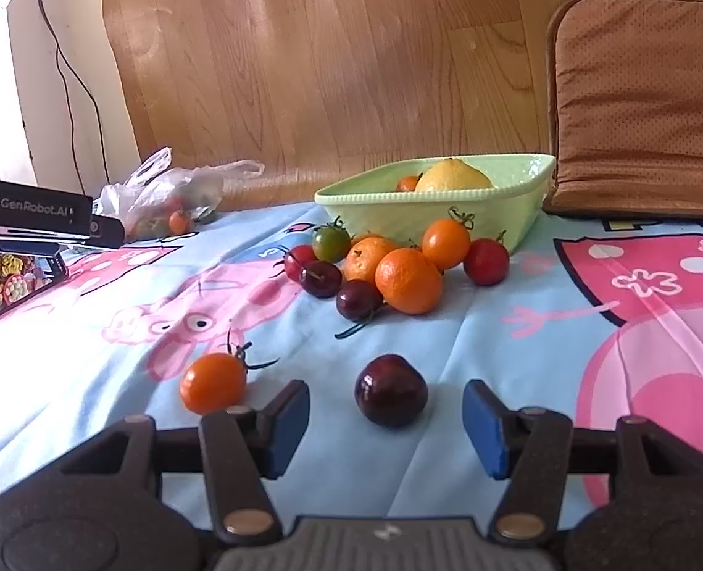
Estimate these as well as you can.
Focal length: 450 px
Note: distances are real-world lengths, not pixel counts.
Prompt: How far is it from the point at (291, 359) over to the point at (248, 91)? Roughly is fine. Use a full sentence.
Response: The vector from the point at (291, 359) to the point at (248, 91) has a length of 51 cm.

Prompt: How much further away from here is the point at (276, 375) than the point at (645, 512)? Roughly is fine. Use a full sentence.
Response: The range offset of the point at (276, 375) beyond the point at (645, 512) is 18 cm.

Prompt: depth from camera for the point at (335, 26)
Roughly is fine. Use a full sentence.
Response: The estimated depth of the point at (335, 26) from the camera is 51 cm.

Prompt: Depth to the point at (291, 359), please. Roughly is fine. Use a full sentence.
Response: Seen from the camera, the point at (291, 359) lies at a depth of 24 cm.

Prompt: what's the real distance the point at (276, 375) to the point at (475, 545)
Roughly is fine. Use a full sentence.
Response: Taking depth into account, the point at (276, 375) and the point at (475, 545) are 18 cm apart.

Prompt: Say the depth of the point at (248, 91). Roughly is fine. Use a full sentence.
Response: The camera sees the point at (248, 91) at a depth of 62 cm.

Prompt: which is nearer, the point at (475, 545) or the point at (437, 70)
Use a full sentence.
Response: Out of the point at (475, 545) and the point at (437, 70), closest to the camera is the point at (475, 545).

